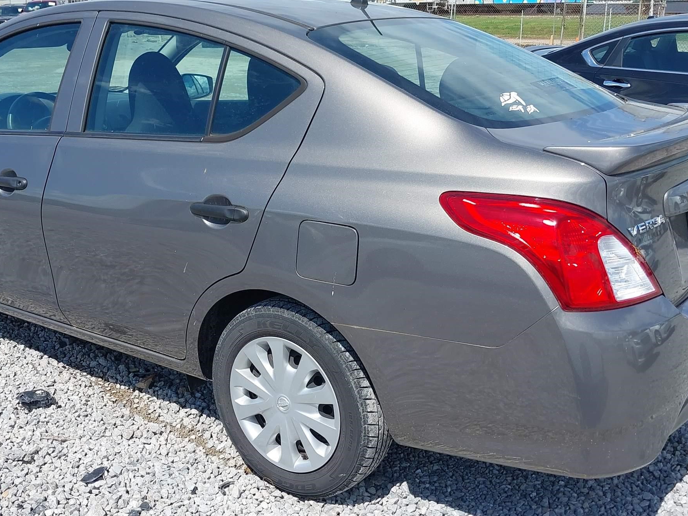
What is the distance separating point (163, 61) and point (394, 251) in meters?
1.45

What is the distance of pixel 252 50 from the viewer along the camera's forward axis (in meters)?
2.96

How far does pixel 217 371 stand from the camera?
305cm

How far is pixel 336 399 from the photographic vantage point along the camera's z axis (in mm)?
2764

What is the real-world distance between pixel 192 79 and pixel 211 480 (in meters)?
1.60

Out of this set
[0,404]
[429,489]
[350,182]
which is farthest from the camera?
[0,404]

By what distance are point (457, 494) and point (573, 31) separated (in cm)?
2703

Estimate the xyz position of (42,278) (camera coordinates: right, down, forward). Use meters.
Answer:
(-1.35, 0.09, 3.52)

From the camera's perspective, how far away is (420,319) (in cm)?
250

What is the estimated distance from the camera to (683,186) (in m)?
2.69

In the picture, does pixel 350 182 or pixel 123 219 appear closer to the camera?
pixel 350 182

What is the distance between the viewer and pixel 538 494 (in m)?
3.09

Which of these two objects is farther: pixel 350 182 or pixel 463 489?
pixel 463 489

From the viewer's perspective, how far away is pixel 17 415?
11.7 feet

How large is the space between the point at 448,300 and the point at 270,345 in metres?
0.74

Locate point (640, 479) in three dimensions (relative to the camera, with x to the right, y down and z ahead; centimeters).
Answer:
(114, 85, 317)

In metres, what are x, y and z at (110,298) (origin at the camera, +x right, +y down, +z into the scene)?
(-0.98, 0.17, 3.30)

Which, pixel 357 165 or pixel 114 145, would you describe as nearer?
pixel 357 165

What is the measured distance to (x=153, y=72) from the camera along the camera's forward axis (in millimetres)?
3318

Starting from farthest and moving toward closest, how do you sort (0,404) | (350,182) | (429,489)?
(0,404) > (429,489) > (350,182)

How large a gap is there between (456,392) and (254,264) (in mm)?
811

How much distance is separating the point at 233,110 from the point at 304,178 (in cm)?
48

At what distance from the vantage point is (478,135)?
8.35ft
